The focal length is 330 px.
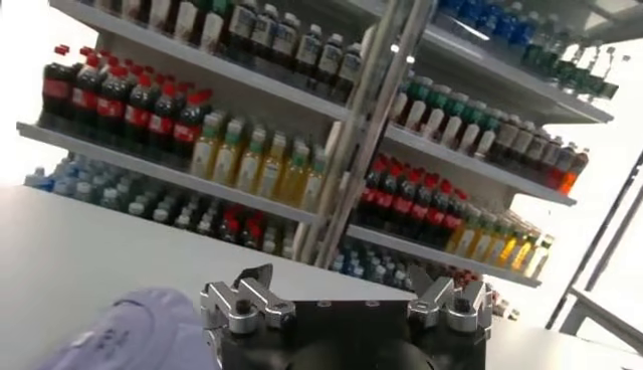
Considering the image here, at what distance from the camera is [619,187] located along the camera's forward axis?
1.350m

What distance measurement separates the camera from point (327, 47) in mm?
1029

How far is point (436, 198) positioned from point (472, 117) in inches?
12.32

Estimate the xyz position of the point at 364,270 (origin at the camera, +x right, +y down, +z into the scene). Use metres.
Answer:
(0.161, 0.302, 1.247)

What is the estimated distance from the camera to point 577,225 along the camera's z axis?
1.360 meters

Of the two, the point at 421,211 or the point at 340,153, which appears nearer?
the point at 340,153

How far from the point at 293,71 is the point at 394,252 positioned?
0.852m

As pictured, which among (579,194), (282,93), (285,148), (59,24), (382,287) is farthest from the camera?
(579,194)

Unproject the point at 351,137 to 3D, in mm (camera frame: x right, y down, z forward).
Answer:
(90, -160, 1004)

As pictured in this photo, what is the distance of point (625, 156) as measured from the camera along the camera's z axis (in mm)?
1381

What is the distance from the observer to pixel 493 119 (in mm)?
1181

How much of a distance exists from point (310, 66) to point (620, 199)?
1.182 meters

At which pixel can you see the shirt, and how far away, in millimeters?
(131, 328), 287 millimeters

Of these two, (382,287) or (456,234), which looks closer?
(382,287)

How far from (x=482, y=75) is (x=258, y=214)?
1010 millimetres

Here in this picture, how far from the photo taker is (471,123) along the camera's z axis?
1.173 m

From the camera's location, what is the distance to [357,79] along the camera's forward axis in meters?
1.066

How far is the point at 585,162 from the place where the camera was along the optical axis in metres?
1.260
